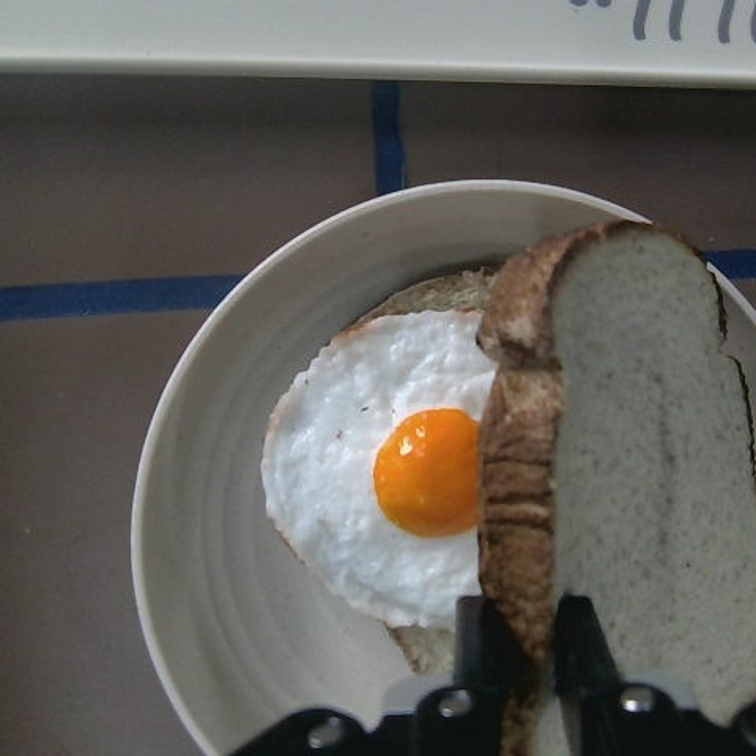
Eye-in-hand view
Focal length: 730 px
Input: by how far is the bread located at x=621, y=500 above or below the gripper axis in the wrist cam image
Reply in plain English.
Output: In the end effector frame, the vertical misalignment between the approach axis and the bread located at x=621, y=500 is 3.5cm up.
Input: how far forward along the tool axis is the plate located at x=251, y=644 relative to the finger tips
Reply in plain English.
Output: The fingertips would draw level with the plate located at x=251, y=644 after a forward move of 4.9cm.
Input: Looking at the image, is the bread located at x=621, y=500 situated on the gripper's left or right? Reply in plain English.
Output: To grasp the bread located at x=621, y=500, the jaws have to slide right.
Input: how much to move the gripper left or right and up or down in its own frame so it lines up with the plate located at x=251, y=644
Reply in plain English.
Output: The sideways and vertical offset from the gripper's axis to the plate located at x=251, y=644 is 7.5cm to the left and 2.3cm down.
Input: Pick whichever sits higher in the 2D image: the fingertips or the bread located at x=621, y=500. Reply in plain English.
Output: The bread located at x=621, y=500 is higher in the 2D image.
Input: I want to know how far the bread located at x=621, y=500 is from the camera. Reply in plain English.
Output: The distance between the lens and the bread located at x=621, y=500 is 15.0cm.
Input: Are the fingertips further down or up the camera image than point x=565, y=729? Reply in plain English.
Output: The fingertips are further up in the camera image.
